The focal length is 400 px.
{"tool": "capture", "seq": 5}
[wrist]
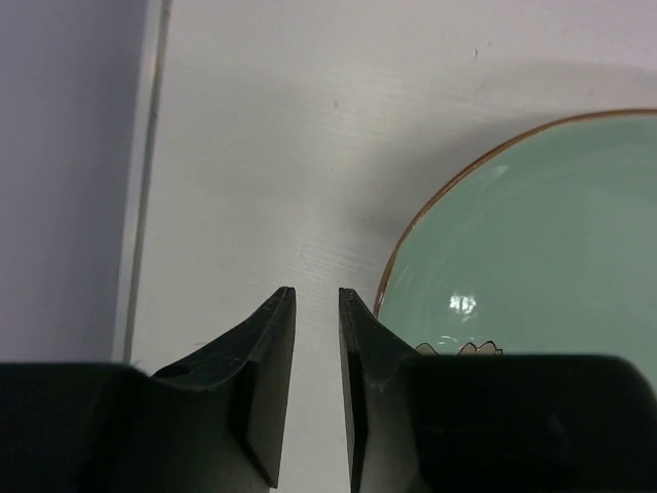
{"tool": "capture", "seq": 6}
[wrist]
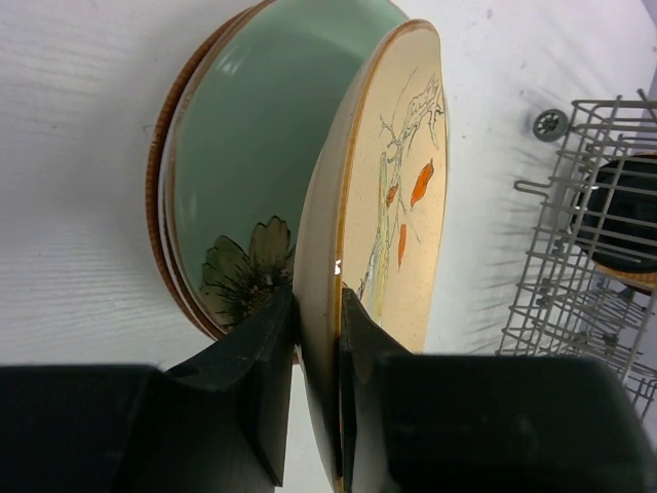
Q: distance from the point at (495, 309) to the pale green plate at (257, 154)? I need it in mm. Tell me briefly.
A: About 431 mm, straight-line.
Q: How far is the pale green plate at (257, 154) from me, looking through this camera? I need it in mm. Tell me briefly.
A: Approximately 183 mm.
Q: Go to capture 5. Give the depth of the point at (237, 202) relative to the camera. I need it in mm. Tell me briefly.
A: 242 mm or so.
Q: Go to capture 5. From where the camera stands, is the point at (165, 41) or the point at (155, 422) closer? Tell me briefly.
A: The point at (155, 422) is nearer the lens.
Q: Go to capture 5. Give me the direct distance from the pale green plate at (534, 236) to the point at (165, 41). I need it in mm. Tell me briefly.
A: About 230 mm, straight-line.
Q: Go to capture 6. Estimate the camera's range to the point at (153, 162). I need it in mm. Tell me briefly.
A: Estimated at 158 mm.
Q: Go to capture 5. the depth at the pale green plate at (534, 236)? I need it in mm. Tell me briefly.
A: 210 mm or so.
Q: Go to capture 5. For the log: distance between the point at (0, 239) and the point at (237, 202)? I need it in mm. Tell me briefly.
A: Roughly 130 mm in a straight line.
